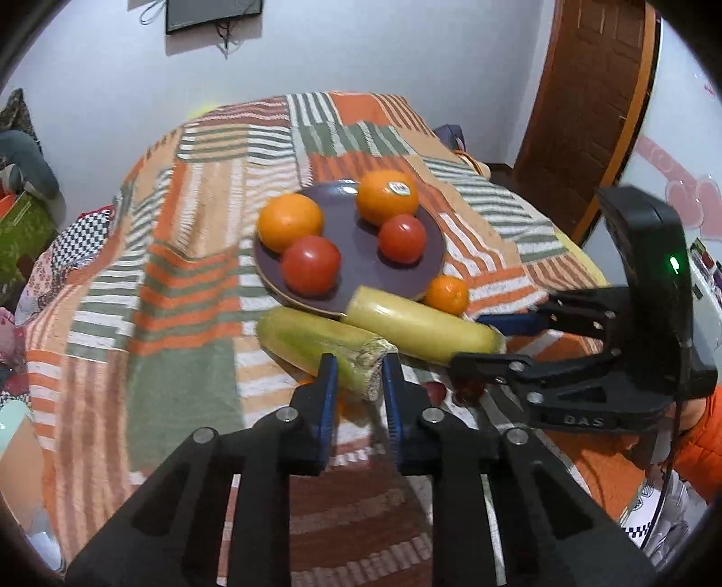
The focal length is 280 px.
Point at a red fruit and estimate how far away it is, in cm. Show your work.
Pixel: (312, 262)
Opposite edges: (301, 295), (317, 236)
Apparent size = √((317 − 301)² + (295 − 236)²) = 61 px
True size ≈ 4.9 cm
Distance = focal length × true size / apparent size = 280 × 4.9 / 61 = 22.5 cm
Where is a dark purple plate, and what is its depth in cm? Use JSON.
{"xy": [354, 237], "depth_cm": 29.1}
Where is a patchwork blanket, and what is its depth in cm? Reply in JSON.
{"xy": [144, 351], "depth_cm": 18.0}
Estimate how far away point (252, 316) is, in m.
0.219
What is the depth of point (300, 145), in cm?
41.5
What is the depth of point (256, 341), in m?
0.205
